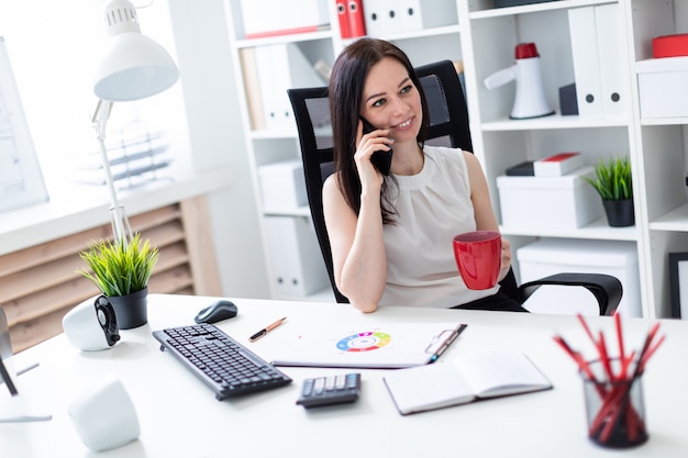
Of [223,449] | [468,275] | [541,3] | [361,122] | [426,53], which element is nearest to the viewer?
[223,449]

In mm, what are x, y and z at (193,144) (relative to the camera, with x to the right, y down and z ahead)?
(-621, -350, 3582)

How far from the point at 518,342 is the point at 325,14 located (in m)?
2.09

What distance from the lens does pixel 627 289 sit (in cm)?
280

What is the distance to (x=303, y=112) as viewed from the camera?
6.99 feet

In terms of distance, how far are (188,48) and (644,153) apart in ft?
6.11

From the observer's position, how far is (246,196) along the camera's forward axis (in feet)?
12.5

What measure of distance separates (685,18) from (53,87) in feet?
7.61

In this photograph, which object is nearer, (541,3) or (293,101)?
(293,101)

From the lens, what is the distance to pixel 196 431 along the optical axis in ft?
4.53

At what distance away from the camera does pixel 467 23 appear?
114 inches

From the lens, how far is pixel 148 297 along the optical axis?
7.27ft

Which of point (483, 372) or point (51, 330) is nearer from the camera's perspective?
point (483, 372)

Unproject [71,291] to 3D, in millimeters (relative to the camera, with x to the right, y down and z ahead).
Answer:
(-984, 227, 3131)

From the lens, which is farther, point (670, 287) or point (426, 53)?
point (426, 53)

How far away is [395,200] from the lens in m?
2.02

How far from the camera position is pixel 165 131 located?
3.53 meters

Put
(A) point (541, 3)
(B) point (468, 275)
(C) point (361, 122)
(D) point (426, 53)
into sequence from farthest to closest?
(D) point (426, 53), (A) point (541, 3), (C) point (361, 122), (B) point (468, 275)

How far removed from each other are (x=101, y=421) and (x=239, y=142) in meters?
2.52

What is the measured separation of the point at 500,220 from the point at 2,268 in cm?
174

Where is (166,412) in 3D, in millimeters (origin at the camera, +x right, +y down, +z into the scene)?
(-303, 313, 1478)

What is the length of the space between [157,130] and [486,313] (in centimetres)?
226

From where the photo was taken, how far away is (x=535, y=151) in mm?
3246
